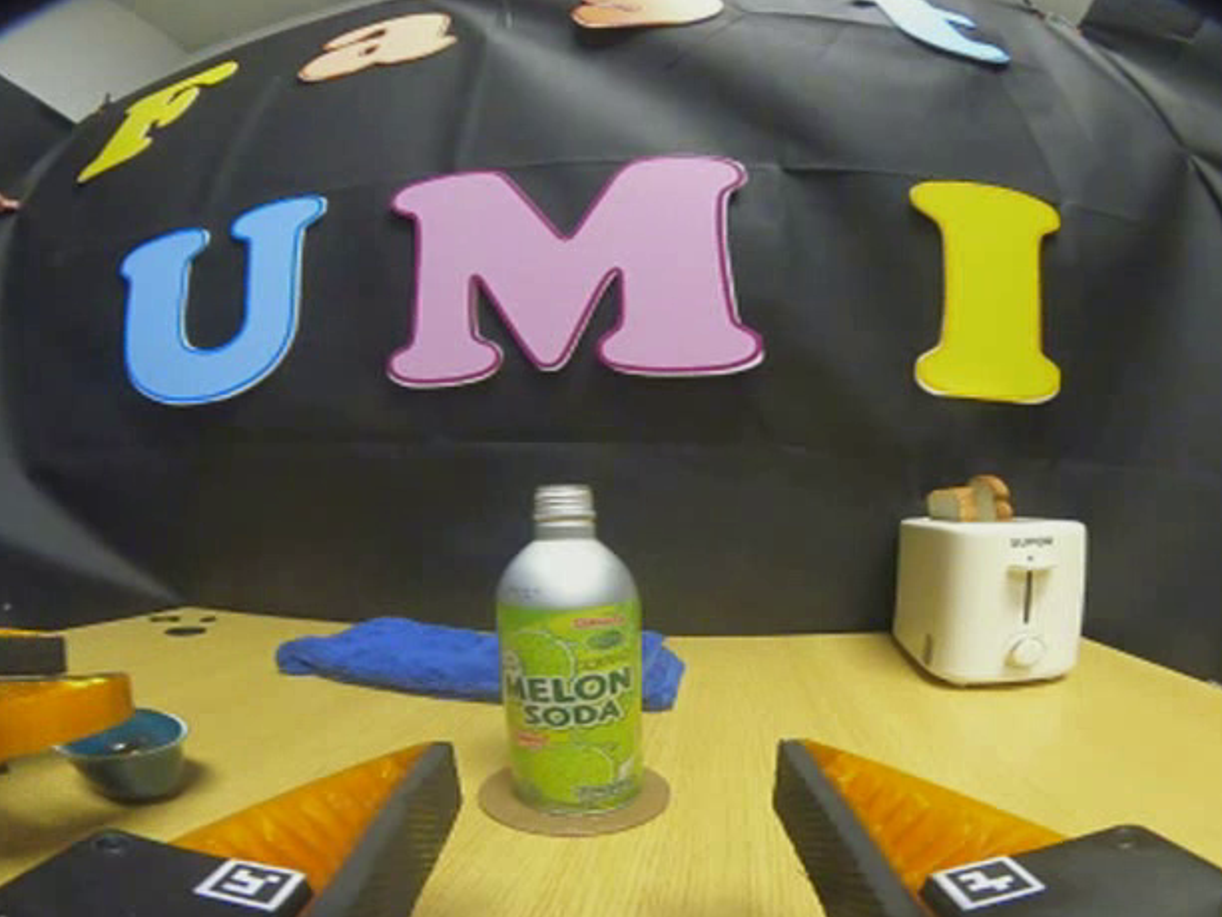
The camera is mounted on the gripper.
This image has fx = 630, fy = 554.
Question: What is the depth value of the white toaster? (Unit: cm)
Answer: 46.1

Question: Determine whether the green melon soda bottle is narrower than 10 centimetres. Return a boolean.
Answer: true

